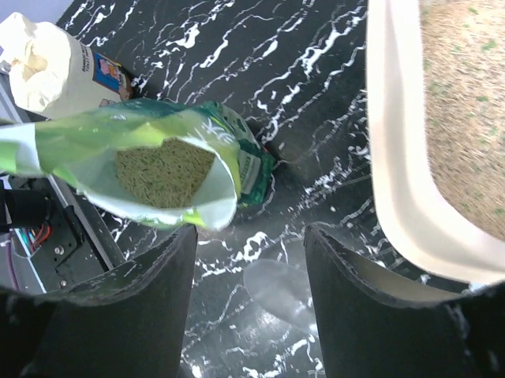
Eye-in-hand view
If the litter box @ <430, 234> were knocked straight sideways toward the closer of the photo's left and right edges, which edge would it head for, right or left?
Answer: right
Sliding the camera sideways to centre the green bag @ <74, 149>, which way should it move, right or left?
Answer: left
